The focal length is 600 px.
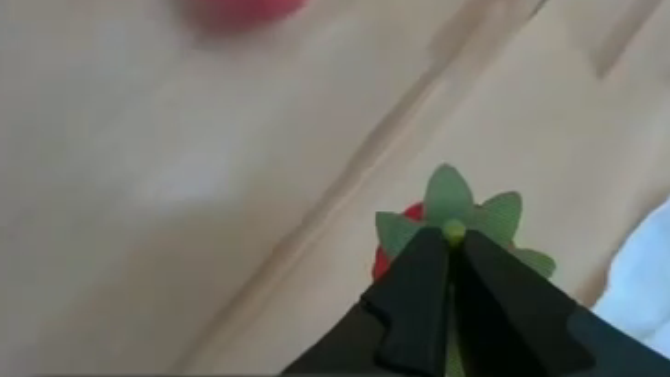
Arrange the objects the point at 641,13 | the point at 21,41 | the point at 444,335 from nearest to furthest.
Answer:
the point at 444,335, the point at 21,41, the point at 641,13

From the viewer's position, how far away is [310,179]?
17.9 centimetres

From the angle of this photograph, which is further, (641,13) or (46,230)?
(641,13)

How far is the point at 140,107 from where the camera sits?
0.526 feet

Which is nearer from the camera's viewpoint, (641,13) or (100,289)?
(100,289)

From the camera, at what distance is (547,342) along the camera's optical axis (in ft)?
0.208

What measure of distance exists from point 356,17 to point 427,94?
1.38 inches

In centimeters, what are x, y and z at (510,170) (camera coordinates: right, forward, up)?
(6.3, 21.0, 0.7)

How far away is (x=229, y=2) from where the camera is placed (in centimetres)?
16.5

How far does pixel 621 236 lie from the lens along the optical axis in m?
0.230

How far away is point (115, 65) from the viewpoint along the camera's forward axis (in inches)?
6.23

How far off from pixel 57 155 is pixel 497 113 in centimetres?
13.9

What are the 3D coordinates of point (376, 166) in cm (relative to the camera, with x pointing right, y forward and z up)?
(1.3, 18.8, 0.7)

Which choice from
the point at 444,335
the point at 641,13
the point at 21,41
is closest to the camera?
the point at 444,335

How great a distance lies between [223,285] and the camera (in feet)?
0.548

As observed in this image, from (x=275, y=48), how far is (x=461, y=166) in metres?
0.074

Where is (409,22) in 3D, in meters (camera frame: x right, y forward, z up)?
(0.025, 0.195, 0.056)

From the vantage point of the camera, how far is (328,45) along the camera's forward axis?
0.600 feet

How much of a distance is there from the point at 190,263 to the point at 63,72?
58mm

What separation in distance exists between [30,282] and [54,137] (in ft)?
0.114

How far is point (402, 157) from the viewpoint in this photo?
192 mm

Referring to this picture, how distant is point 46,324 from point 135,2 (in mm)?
83

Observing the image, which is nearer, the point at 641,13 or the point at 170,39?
the point at 170,39
